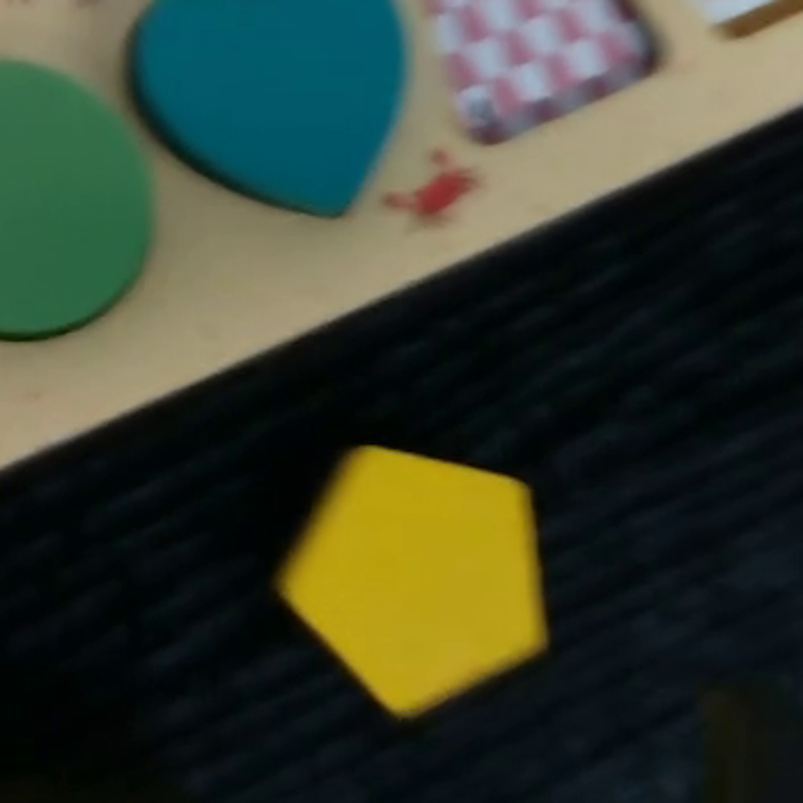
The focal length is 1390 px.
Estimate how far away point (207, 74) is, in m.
0.183
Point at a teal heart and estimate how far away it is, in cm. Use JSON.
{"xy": [274, 74], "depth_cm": 18.5}
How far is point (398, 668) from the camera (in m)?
0.184
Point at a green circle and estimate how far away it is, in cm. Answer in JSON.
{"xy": [8, 200], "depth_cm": 17.3}
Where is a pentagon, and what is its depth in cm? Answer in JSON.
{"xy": [414, 579], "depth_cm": 18.5}
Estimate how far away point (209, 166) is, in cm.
18.2
